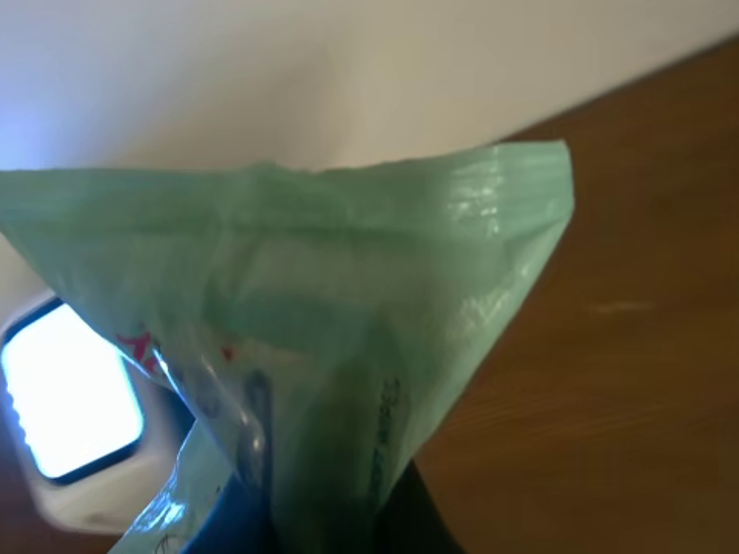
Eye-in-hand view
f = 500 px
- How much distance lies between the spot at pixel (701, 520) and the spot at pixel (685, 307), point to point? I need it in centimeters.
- ~8.0 cm
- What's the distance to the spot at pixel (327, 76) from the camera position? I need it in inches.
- ~8.4 in
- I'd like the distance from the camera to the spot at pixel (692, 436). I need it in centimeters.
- ~20.1 cm
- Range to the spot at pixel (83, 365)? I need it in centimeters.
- ~22.7 cm
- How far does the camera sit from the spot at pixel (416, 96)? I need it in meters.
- ~0.238 m
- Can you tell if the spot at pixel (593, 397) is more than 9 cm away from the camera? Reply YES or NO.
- YES
